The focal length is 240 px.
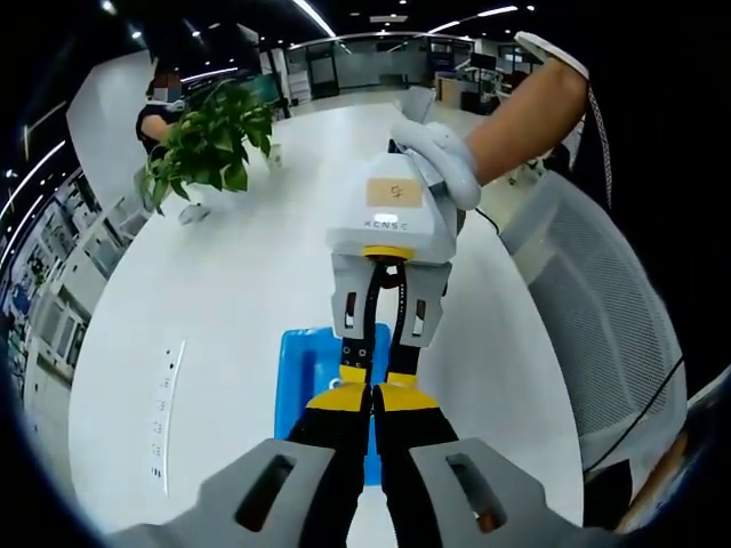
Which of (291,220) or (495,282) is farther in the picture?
(291,220)

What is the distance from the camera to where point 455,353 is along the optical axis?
0.277 m

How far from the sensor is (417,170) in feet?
0.357

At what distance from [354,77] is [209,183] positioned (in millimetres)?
6677

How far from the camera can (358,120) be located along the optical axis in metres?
1.027

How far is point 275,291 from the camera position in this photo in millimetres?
368

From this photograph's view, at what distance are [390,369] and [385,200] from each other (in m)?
0.120

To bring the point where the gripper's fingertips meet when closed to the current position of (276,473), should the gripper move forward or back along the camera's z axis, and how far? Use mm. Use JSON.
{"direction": "back", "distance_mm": 69}

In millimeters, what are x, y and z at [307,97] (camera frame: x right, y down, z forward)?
(-1701, -4838, 5106)

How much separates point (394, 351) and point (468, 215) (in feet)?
1.237

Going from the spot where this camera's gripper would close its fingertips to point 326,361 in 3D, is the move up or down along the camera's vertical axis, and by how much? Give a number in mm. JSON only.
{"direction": "down", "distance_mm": 49}

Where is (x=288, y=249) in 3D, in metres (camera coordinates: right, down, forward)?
(-0.153, -0.048, 0.431)

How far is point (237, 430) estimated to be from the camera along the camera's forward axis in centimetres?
22.5

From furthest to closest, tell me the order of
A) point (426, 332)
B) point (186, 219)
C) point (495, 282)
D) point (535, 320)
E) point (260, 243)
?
point (186, 219) > point (260, 243) > point (495, 282) > point (535, 320) > point (426, 332)

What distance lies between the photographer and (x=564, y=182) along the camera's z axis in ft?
0.876

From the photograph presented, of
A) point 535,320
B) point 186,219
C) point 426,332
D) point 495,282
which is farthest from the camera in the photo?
point 186,219

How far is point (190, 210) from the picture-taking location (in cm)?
55.0

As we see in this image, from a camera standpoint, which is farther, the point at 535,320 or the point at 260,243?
the point at 260,243

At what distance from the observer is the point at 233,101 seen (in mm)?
404

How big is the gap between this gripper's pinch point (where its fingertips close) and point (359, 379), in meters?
0.058

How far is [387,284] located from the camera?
0.195 meters

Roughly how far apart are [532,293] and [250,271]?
51.9 cm

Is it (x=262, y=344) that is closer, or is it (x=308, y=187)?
(x=262, y=344)

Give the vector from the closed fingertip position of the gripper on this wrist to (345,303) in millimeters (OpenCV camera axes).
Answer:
(-22, -38, 60)

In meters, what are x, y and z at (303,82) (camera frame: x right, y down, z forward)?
(-1.796, -5.157, 4.754)

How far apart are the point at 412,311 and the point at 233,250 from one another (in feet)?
1.424

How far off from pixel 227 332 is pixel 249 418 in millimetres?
143
